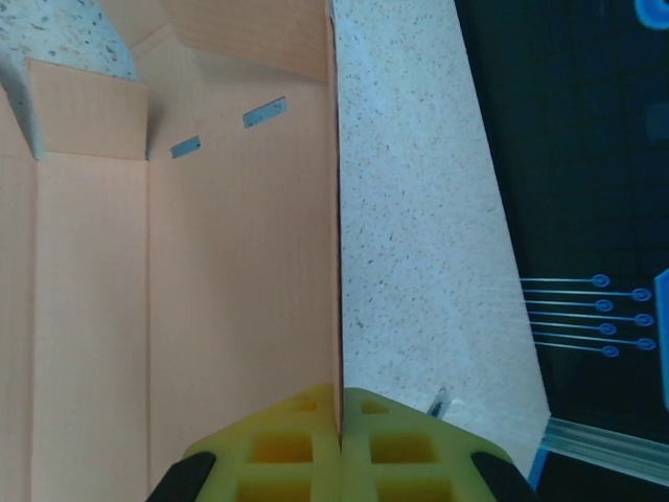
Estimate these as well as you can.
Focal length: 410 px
1. Which has the lower depth value, the spot at pixel (227, 94) or the spot at pixel (605, 266)?
spot at pixel (227, 94)
2. depth of the spot at pixel (66, 154)
Measure in mm. Digits only.
163
3. From the camera's viewpoint, is the spot at pixel (150, 261) closer in than the spot at pixel (473, 383)? Answer yes or no.
yes
4. Where along the depth axis is the spot at pixel (573, 121), counting from the camera? Measure in mm. Digits only.
422
